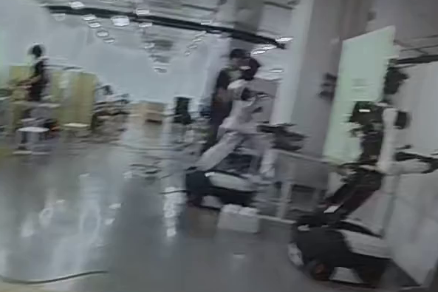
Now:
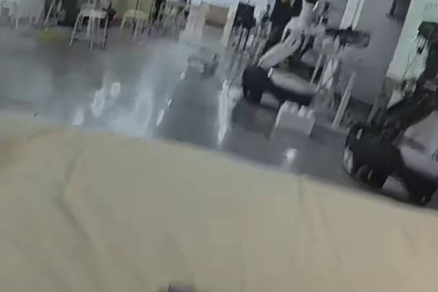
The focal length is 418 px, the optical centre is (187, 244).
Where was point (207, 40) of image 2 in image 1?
[148, 140]
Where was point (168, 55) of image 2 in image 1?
[110, 162]
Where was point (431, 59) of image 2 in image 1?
[366, 141]
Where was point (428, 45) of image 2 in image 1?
[361, 128]
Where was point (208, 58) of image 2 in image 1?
[149, 164]
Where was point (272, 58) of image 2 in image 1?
[210, 160]
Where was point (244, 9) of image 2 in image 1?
[182, 103]
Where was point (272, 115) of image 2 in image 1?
[216, 218]
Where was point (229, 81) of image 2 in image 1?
[172, 185]
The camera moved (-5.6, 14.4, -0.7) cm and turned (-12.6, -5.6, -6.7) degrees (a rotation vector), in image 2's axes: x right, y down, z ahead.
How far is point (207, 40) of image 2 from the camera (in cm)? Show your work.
Same point in image 1: (148, 140)
Lens distortion: too large to triangulate
Estimated depth ≈ 609.9 cm
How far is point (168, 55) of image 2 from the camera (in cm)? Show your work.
Same point in image 1: (110, 162)
Lens distortion: too large to triangulate
Estimated depth ≈ 515.1 cm
